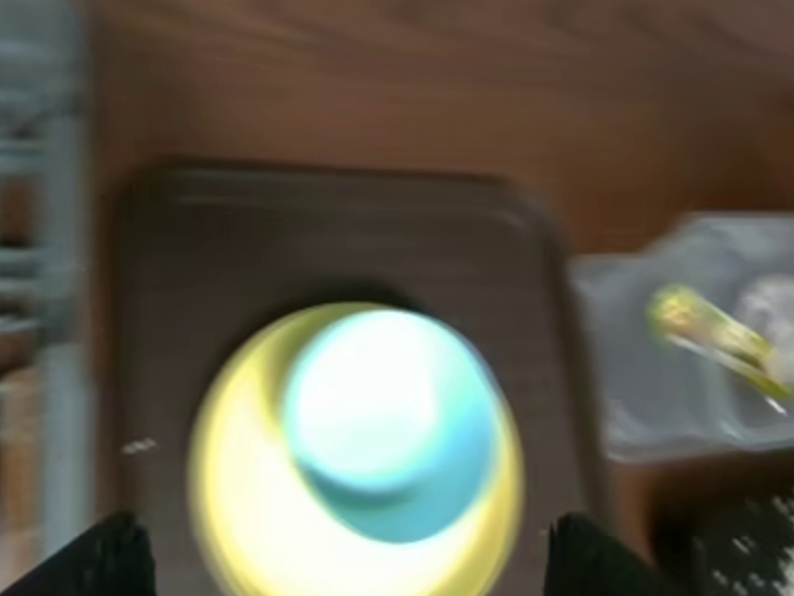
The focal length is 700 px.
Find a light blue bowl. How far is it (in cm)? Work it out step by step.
Location: (389, 391)
Edge pixels: (312, 487), (475, 353)
Apparent size = sqrt((475 - 312)**2 + (487 - 353)**2) = 211 px
Real size ~ 11.5 cm
Depth = focal length * real size / apparent size = 700 * 11.5 / 211 = 38.2 cm
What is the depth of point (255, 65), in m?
0.437
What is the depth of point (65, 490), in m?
0.251
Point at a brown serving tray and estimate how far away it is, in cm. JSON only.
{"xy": [246, 244], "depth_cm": 40.2}
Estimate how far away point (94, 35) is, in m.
0.403
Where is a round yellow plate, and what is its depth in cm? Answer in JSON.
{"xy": [351, 594], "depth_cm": 37.2}
